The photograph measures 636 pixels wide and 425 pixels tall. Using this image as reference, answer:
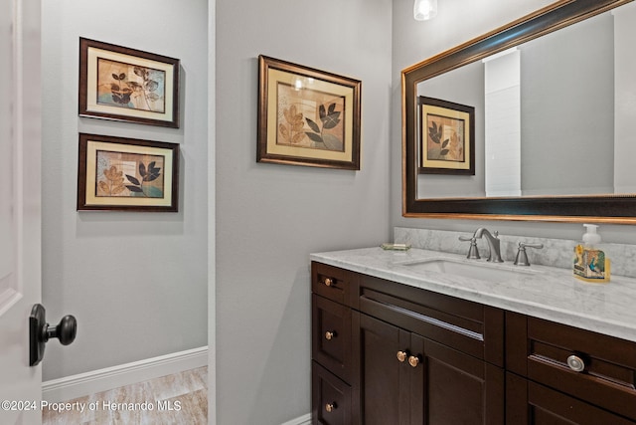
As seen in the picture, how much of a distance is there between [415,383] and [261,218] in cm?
100

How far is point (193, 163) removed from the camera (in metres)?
2.48

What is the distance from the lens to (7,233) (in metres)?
0.50

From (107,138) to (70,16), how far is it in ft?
2.51

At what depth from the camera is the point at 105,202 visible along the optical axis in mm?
2150

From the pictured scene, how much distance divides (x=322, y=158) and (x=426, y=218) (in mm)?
697

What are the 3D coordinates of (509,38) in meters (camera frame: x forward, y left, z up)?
(1.51, -0.88, 0.80)

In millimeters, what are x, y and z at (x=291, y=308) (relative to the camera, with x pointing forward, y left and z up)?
(1767, 141, -512)

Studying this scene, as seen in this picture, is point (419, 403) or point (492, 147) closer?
point (419, 403)

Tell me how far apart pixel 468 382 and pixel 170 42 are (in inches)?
106

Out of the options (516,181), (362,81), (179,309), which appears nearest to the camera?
(516,181)

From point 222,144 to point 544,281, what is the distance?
1.42 m

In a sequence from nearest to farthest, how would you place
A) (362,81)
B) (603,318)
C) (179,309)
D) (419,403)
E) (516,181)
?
(603,318)
(419,403)
(516,181)
(362,81)
(179,309)

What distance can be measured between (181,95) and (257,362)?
75.9 inches

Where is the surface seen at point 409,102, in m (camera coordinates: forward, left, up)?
(1.99, -0.56, 0.67)

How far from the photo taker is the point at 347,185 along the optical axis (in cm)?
197

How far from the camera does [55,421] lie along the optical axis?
6.01ft

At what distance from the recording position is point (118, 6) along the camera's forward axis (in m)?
2.19

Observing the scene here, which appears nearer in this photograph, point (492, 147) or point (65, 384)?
point (492, 147)

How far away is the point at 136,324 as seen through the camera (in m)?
2.26

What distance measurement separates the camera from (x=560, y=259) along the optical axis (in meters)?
1.33

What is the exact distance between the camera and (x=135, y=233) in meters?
2.26

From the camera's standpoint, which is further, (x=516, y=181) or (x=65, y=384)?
(x=65, y=384)
